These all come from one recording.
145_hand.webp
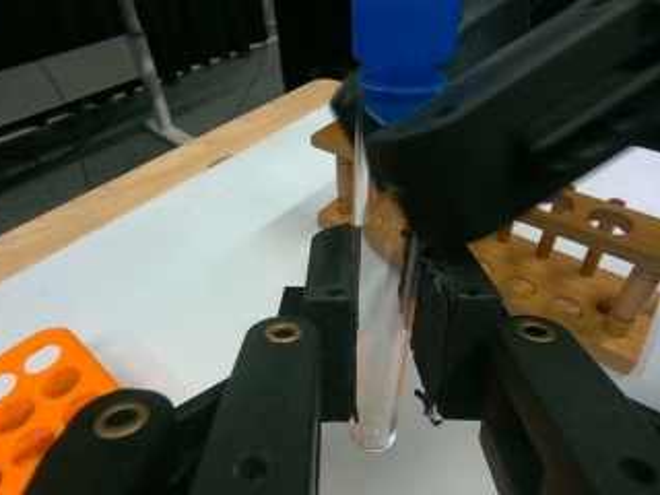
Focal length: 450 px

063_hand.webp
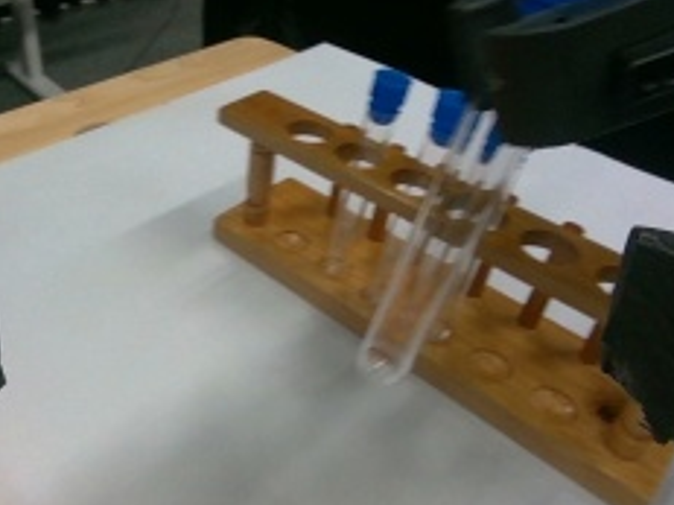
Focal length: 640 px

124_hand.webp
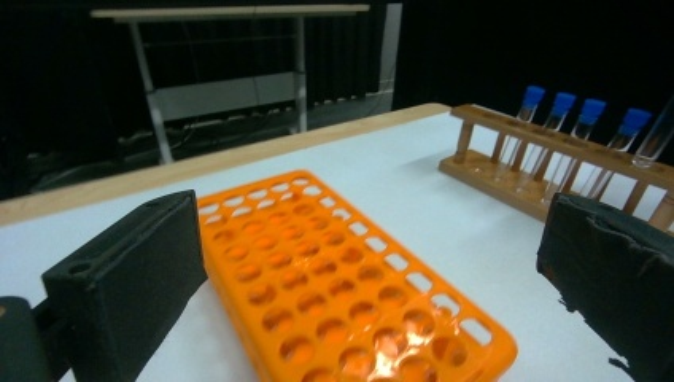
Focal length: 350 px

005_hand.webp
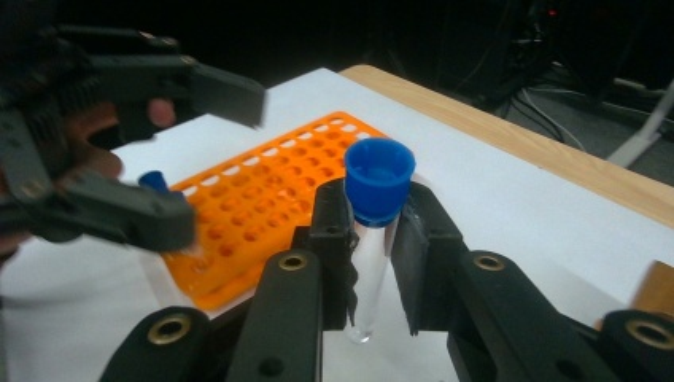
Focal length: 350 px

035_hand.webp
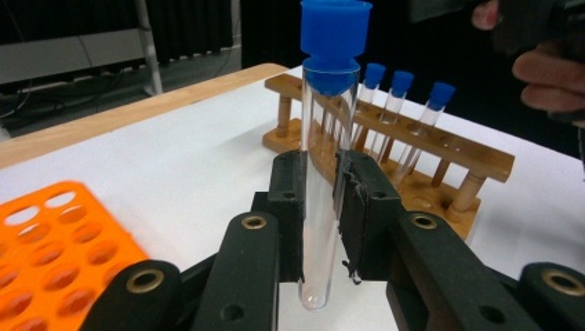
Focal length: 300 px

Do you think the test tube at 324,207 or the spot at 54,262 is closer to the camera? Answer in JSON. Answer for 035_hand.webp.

{"answer": "test tube at 324,207"}

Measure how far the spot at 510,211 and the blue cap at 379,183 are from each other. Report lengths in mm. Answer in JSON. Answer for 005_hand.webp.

{"answer_mm": 327}

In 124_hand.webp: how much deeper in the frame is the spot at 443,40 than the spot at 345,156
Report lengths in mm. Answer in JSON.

{"answer_mm": 875}

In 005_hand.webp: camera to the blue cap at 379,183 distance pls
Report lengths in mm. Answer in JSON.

{"answer_mm": 68}

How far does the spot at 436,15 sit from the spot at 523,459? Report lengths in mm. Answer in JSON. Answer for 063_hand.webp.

{"answer_mm": 962}

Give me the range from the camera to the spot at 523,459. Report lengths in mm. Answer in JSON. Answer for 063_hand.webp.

{"answer_mm": 287}

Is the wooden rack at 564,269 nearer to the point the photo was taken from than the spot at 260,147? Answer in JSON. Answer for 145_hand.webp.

{"answer": true}

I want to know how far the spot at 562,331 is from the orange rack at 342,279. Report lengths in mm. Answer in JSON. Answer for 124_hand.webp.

{"answer_mm": 170}

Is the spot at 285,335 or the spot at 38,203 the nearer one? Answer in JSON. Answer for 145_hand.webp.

{"answer": "spot at 285,335"}

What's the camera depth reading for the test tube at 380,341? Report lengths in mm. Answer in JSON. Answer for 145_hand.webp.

{"answer_mm": 90}

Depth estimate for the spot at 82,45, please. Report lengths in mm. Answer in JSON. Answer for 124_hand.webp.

{"answer_mm": 1279}

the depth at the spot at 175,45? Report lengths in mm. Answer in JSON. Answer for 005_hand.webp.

{"answer_mm": 195}

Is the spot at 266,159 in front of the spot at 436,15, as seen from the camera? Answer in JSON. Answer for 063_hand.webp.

{"answer": true}

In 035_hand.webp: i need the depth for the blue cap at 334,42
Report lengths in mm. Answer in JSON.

{"answer_mm": 56}

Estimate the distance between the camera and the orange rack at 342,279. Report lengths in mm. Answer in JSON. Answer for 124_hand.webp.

{"answer_mm": 226}

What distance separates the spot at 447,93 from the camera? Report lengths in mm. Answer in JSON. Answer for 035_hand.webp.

{"answer_mm": 238}

